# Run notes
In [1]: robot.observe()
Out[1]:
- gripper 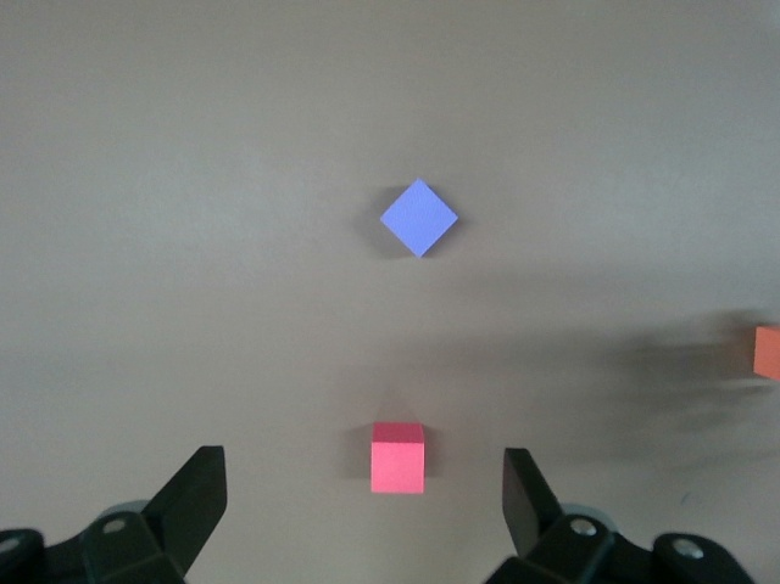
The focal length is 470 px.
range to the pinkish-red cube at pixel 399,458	53.5 centimetres
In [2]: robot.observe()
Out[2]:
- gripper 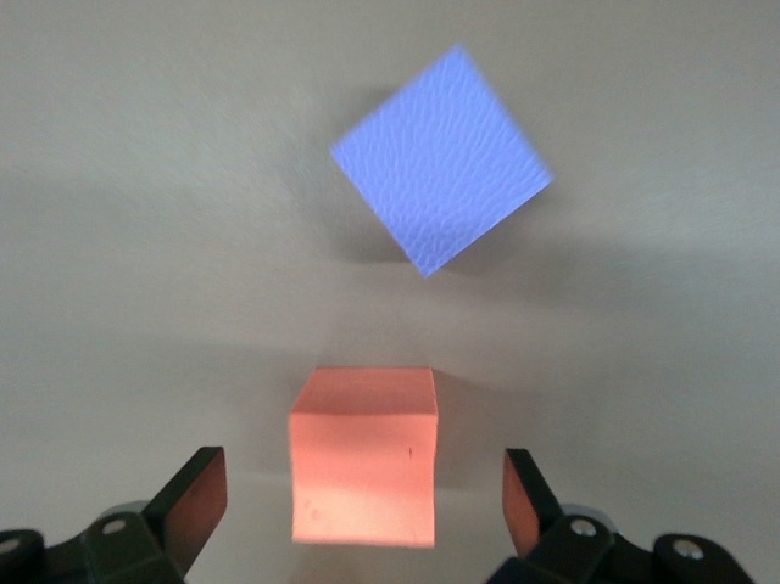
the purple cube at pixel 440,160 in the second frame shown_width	6.0 centimetres
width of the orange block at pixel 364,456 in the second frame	6.3 centimetres
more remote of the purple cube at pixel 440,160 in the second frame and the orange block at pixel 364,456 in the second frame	the orange block
